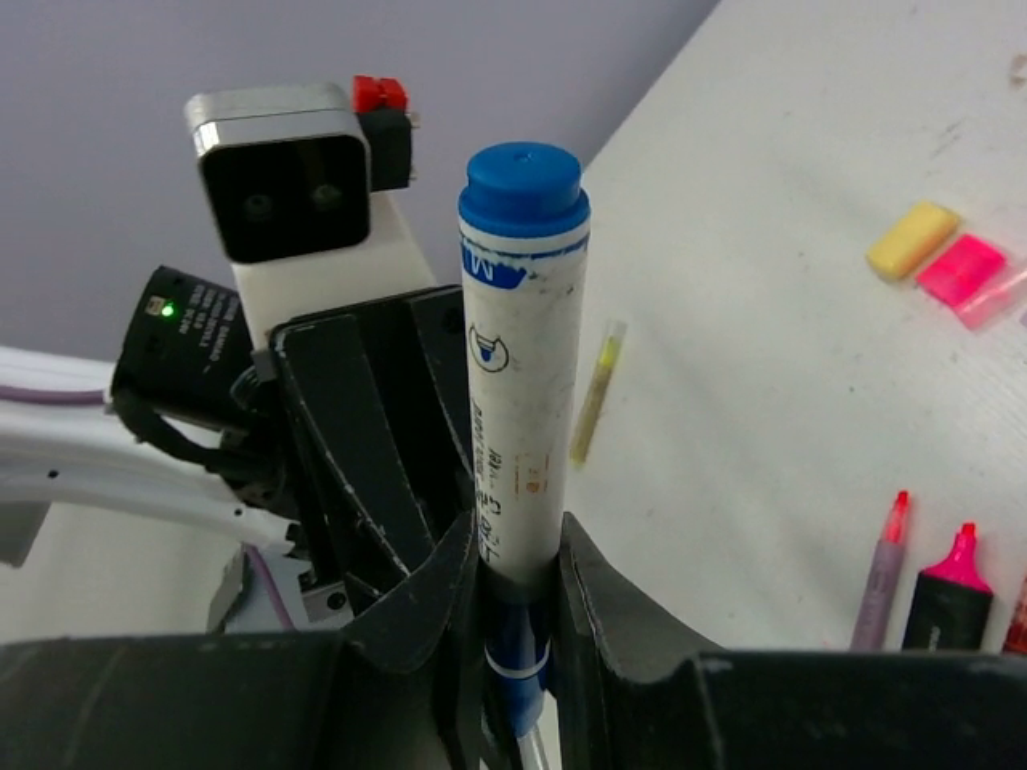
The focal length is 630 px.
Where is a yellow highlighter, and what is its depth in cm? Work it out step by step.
Position in the image: (921, 231)
Edges: (897, 222), (928, 254)
Size in pixels = √((928 − 897)² + (254 − 222)²) = 45 px
True size ≈ 2.4 cm
Distance = focal length × true size ÷ size in pixels = 630 × 2.4 ÷ 45 = 33.6 cm
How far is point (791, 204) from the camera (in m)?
0.412
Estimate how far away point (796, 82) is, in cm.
44.7
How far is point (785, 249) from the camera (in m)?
0.404
